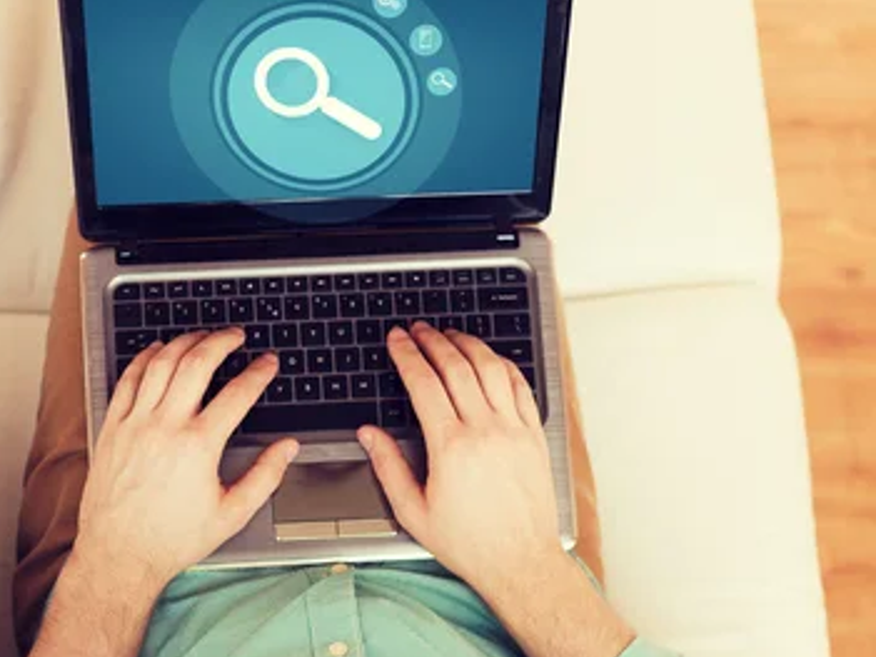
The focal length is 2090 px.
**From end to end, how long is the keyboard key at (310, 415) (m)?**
~0.09 m.

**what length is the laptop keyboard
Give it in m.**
~0.28 m.

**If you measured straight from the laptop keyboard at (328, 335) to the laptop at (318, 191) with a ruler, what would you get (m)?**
~0.10 m.

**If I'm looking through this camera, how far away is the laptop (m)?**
~1.42 m.

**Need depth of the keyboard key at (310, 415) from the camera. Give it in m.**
~1.40 m.

